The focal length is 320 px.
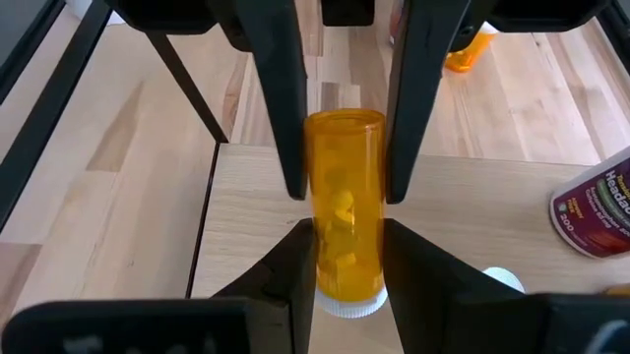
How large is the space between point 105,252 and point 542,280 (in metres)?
0.330

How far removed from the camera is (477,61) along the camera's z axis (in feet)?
1.267

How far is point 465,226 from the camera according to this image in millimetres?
241

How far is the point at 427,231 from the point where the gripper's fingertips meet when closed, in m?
0.146

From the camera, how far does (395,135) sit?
0.099 meters

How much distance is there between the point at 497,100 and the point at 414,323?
35.9 cm

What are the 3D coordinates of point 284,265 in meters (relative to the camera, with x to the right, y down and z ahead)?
(-0.008, 0.019, 0.071)

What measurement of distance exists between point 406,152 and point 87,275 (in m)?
0.262

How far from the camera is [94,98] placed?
0.314 metres

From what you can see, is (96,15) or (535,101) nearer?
(96,15)

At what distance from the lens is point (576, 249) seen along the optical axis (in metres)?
0.236

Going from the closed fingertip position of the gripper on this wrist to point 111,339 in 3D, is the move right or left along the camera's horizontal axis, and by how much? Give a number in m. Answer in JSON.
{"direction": "left", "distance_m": 0.034}

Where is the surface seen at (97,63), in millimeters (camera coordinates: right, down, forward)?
(-237, -122, 334)

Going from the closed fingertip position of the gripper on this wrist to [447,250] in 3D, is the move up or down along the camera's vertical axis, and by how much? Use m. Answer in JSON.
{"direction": "down", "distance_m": 0.034}

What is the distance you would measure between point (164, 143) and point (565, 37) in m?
0.515

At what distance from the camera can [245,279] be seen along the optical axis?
6.5cm

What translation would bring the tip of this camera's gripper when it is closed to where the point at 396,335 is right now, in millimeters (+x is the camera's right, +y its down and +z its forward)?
(37, 81, 90)

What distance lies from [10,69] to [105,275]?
9.73 inches

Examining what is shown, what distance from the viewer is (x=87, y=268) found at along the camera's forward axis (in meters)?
0.242

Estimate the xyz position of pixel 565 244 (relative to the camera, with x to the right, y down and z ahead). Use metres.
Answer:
(0.186, 0.051, 0.240)

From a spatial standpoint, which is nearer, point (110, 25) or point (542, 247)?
point (542, 247)

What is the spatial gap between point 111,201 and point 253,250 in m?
0.143

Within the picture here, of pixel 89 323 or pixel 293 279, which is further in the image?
pixel 293 279

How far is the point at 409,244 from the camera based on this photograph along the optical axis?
8.2cm

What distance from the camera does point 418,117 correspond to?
0.318 feet

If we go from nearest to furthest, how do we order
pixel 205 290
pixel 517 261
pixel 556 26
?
pixel 556 26
pixel 205 290
pixel 517 261

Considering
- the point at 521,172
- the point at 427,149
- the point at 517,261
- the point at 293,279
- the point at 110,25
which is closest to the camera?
the point at 293,279
